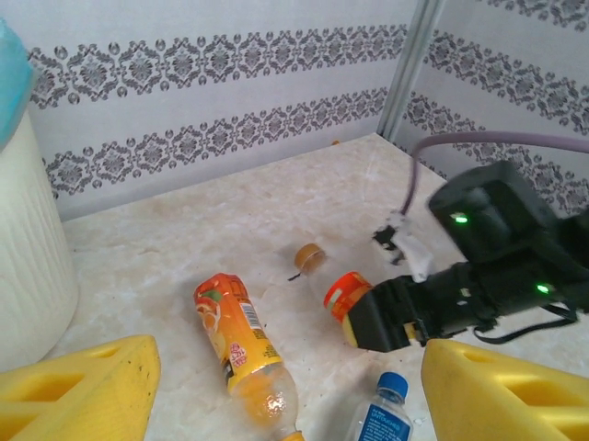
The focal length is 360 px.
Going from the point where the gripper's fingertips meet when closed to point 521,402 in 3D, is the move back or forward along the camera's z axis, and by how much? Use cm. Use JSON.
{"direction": "back", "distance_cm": 3.2}

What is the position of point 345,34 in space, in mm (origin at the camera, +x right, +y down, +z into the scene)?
(105, -348, 661)

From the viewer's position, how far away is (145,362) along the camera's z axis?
8.6cm

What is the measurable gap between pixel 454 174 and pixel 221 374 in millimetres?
671

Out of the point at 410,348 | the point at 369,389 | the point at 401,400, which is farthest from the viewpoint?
the point at 410,348

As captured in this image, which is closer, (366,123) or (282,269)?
(282,269)

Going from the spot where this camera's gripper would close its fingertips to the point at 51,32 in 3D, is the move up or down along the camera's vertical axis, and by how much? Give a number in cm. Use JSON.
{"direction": "up", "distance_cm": 24.9}

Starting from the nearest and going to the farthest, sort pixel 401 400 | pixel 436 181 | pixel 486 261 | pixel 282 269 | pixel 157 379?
pixel 157 379 < pixel 486 261 < pixel 401 400 < pixel 282 269 < pixel 436 181

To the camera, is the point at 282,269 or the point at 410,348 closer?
the point at 410,348

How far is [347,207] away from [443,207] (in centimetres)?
36.4

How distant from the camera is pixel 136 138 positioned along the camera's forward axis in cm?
53.8

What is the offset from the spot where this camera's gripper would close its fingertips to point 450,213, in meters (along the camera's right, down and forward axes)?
(0.127, -0.042, 0.190)

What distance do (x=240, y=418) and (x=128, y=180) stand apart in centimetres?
39.3

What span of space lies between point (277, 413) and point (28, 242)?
0.881 ft

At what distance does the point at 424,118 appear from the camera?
2.708 ft

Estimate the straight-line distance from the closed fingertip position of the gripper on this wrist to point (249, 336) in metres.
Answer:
0.293

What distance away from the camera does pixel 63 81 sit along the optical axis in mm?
438

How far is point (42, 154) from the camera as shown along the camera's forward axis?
472 millimetres

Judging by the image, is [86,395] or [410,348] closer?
[86,395]

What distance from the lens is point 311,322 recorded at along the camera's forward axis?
0.464 meters

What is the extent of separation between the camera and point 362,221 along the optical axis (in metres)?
0.623

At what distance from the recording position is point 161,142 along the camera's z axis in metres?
0.568

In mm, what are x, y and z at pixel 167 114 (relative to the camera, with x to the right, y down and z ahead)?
(-183, -165, 545)

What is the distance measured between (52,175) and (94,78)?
0.479ft

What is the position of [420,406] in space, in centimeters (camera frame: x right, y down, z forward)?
(14.7, 20.5, 40.1)

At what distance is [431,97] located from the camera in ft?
2.613

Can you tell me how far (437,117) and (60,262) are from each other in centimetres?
76.3
